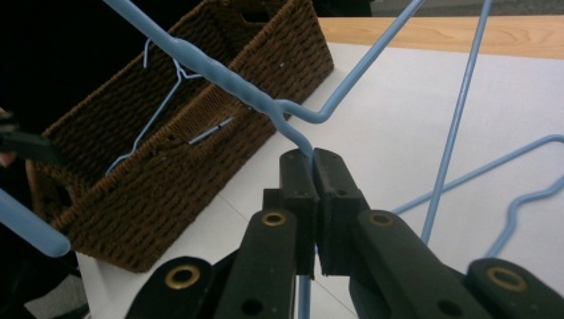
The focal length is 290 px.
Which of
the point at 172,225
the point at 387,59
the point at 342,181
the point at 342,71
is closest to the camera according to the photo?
the point at 342,181

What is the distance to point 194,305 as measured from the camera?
0.158 ft

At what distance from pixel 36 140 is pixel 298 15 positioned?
291 mm

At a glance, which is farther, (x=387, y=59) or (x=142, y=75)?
(x=142, y=75)

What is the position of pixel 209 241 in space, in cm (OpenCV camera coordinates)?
(-8.0, 9.2, 32.3)

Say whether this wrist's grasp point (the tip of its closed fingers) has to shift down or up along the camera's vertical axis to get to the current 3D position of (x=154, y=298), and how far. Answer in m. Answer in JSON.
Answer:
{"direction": "down", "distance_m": 0.017}

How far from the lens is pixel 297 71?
1.218 feet

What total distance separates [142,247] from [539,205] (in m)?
0.363

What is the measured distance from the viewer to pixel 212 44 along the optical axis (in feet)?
1.768

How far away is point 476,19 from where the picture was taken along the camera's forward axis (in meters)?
0.375

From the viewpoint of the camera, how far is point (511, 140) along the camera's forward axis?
0.793ft

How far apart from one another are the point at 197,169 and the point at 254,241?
0.288 metres

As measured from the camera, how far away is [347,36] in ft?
1.579

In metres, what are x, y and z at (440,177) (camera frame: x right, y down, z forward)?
(0.136, 0.016, 0.246)

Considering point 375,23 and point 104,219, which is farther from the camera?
point 375,23

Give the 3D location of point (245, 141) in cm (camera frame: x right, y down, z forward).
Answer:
(-4.5, -2.2, 36.1)

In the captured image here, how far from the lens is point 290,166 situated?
0.096 m

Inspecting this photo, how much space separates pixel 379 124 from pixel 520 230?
0.516 feet

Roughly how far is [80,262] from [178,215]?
0.185m

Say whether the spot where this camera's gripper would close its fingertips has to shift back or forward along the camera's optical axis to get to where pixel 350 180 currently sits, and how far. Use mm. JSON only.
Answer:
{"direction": "back", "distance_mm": 27}

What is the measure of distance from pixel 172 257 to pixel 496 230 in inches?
12.36

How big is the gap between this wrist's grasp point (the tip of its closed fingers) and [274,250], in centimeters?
5.6

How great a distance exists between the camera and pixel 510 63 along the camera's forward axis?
28.8 centimetres

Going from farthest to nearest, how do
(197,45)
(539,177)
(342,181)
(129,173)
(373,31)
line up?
(197,45) > (373,31) > (129,173) > (539,177) > (342,181)

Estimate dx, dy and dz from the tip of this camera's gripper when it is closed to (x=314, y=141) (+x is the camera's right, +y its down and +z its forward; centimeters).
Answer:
(3.1, -2.7, 23.2)

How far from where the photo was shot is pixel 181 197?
0.333 meters

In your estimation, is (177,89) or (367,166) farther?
(177,89)
